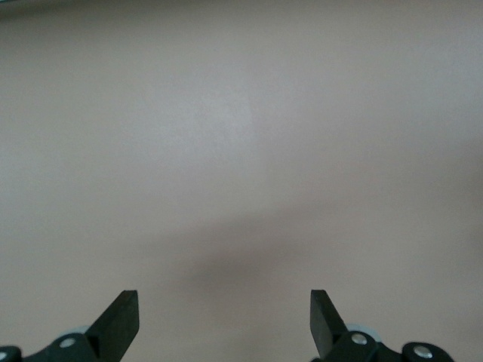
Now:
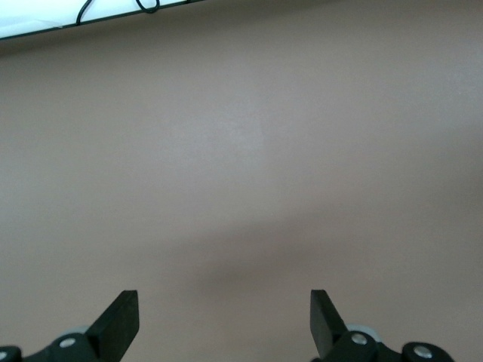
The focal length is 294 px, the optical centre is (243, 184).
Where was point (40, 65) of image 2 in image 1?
[16, 36]
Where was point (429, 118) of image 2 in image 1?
[418, 98]
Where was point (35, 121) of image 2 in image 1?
[14, 97]
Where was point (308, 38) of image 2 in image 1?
[298, 14]
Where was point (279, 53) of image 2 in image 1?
[268, 29]
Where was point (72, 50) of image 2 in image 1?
[52, 22]
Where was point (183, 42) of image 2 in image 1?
[169, 16]
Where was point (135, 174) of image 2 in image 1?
[120, 153]
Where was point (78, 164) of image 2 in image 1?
[60, 142]
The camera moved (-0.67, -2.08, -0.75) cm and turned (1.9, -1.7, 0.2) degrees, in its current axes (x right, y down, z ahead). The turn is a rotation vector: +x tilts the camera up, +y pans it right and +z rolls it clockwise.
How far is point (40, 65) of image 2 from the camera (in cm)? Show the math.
In image 1: (16, 36)
Lens distortion: small
Corrected for the turn = (16, 36) rotated by (-1.9, 1.7, -0.2) degrees = (33, 52)
Disparity in y = 52 - 65 = -13 px
Pixels from centre = 52 - 184 = -132 px
Depth = (focal length * move down - pixels from centre * move ahead) / disparity = (294 * (-2.08) - (-132) * (-0.75)) / (-13) = (-611.52 - 99) / (-13) = -710.52 / (-13) = 54.7 cm
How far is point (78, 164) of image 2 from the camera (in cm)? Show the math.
In image 1: (60, 142)
Lens distortion: small
Corrected for the turn = (60, 142) rotated by (-1.9, 1.7, -0.2) degrees = (72, 153)
Disparity in y = 153 - 164 = -11 px
Pixels from centre = 153 - 184 = -31 px
Depth = (focal length * move down - pixels from centre * move ahead) / disparity = (294 * (-2.08) - (-31) * (-0.75)) / (-11) = (-611.52 - 23.25) / (-11) = -634.77 / (-11) = 57.7 cm
